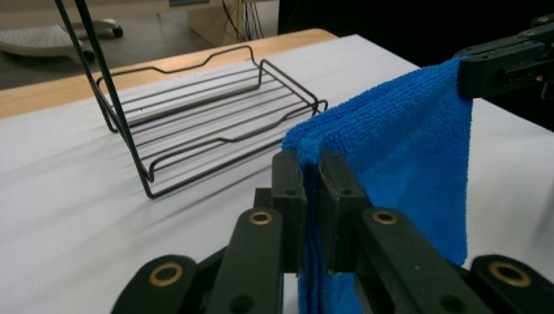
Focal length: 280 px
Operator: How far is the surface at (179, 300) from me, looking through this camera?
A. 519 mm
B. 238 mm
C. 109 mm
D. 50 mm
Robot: D.
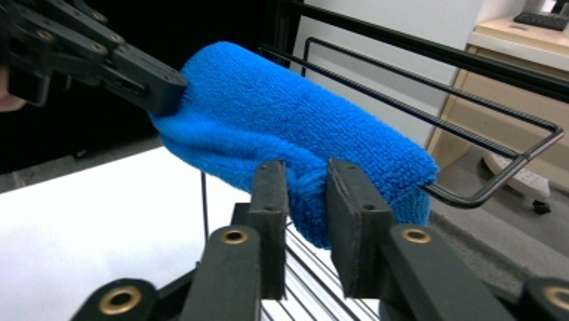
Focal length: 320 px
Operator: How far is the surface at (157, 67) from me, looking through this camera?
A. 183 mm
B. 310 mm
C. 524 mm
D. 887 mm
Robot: A.
